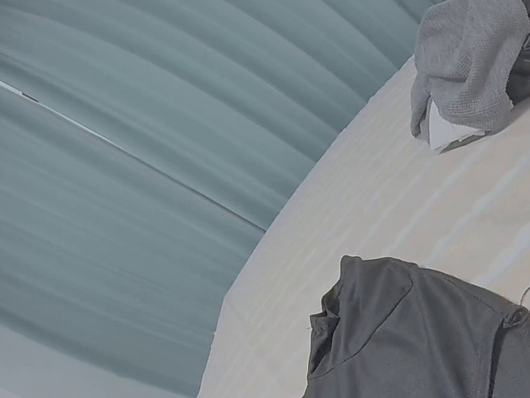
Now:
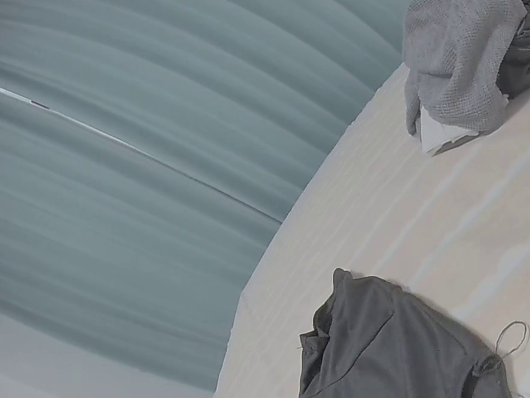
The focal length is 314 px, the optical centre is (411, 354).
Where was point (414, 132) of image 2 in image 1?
[418, 133]
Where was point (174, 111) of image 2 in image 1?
[167, 111]
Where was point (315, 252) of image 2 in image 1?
[313, 247]
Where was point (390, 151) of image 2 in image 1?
[392, 152]
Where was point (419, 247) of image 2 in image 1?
[433, 231]
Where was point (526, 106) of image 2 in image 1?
[529, 111]
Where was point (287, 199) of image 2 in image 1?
[273, 206]
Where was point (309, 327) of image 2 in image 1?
[317, 309]
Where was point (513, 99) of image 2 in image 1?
[517, 104]
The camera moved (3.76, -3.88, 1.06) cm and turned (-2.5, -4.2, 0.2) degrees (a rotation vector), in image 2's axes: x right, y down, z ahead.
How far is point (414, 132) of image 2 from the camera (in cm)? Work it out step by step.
In image 1: (418, 133)
Lens distortion: too large to triangulate
Estimated depth ≈ 41.4 cm
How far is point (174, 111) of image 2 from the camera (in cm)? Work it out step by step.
In image 1: (167, 111)
Lens distortion: too large to triangulate
Estimated depth ≈ 95.9 cm
